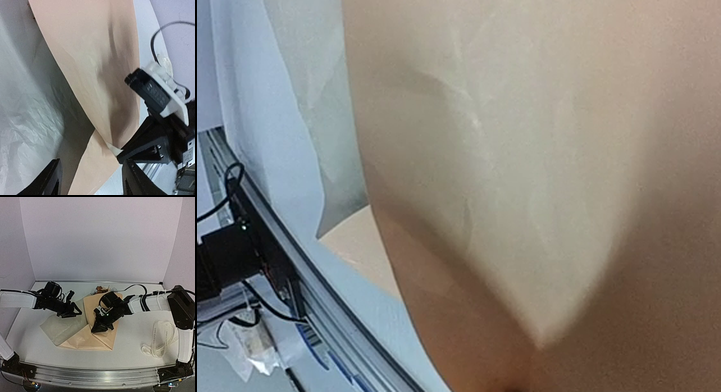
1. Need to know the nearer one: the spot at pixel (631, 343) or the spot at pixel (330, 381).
the spot at pixel (631, 343)
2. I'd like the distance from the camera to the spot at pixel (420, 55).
~154 mm
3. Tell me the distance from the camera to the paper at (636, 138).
~105 mm
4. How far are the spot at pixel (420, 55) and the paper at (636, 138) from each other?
~86 mm
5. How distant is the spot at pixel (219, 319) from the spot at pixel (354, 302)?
~494 mm
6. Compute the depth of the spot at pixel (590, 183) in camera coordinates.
~120 mm
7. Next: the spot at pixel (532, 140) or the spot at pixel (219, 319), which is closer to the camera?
the spot at pixel (532, 140)
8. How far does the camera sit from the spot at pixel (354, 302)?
~330 mm
